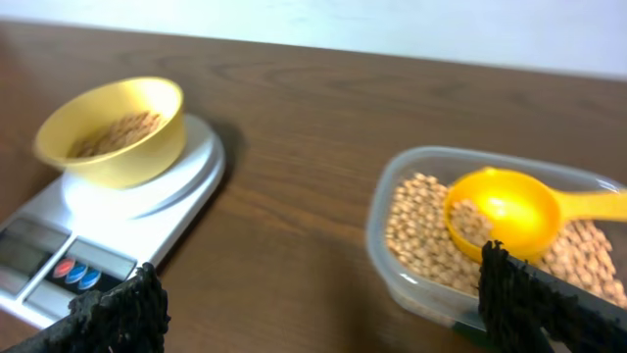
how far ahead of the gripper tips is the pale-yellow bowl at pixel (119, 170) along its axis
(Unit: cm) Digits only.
15.3

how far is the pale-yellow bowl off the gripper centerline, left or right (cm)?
15.0 to the left

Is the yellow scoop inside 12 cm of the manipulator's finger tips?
no

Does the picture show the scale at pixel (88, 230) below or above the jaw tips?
above

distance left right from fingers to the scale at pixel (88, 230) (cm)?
18.6 to the left

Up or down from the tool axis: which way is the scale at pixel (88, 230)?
down

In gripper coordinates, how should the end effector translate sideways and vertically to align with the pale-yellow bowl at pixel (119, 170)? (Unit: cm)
15.0 to the left / 2.8 down

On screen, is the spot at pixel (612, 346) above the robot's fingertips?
no

